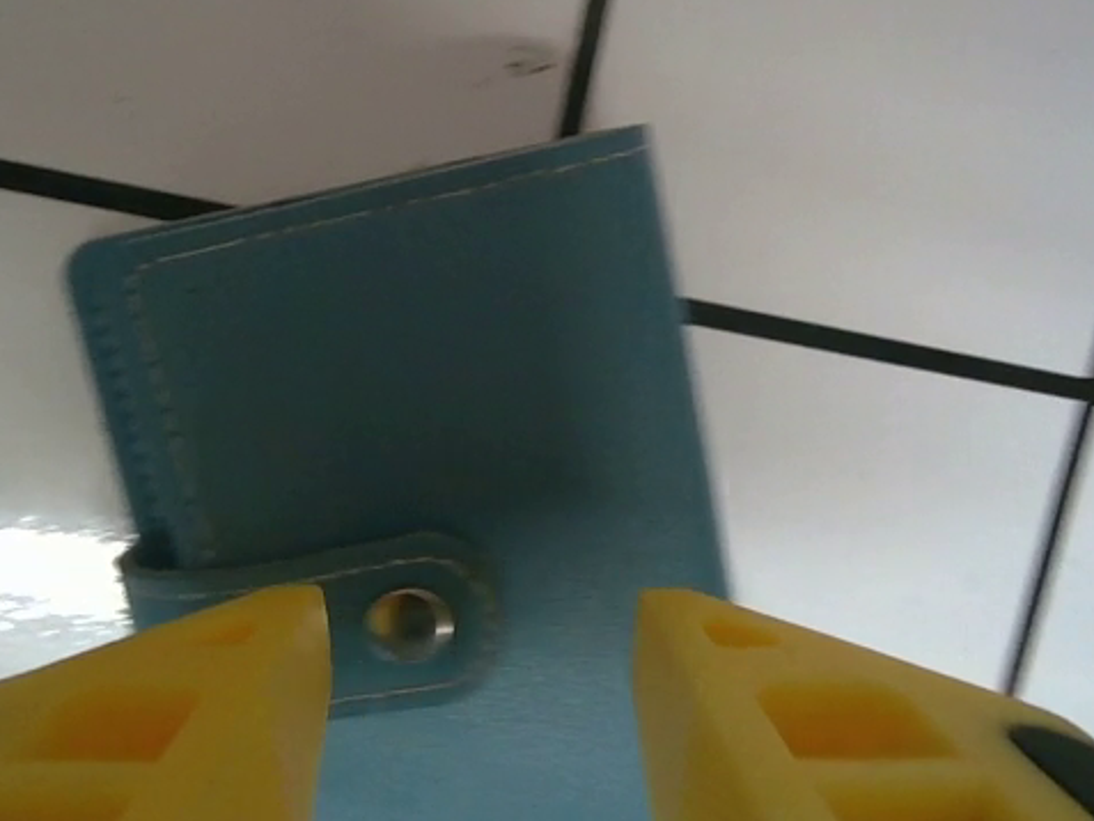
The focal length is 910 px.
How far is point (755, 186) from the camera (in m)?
0.136
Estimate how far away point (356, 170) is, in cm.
12.5
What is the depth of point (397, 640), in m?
0.116
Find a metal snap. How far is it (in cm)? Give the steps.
Location: (409, 620)
Opposite edges: (365, 624), (455, 624)
Span in pixels = 455 - 365 = 90 px
Actual span ≈ 1.2 cm
Depth = focal length · actual span / span in pixels = 910 · 1.2 / 90 = 12.1 cm
